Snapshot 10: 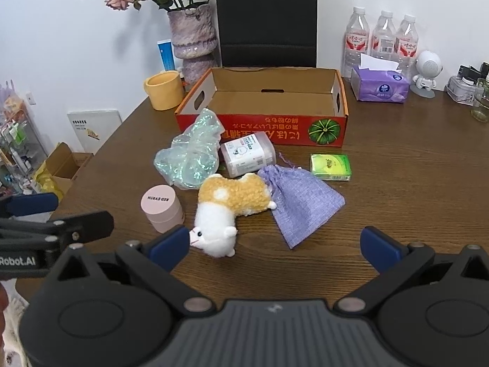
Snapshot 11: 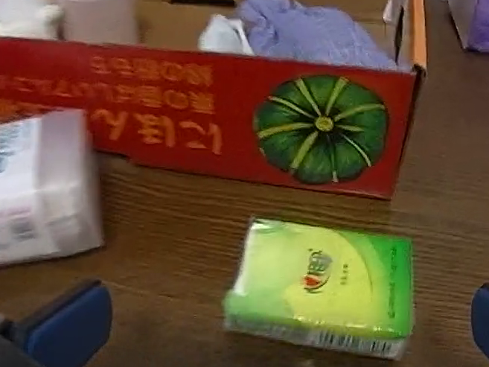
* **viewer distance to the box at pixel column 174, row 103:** 24.6 centimeters
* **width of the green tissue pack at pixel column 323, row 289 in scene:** 6.4 centimeters
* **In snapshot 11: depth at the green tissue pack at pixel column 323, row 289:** 19.4 centimeters
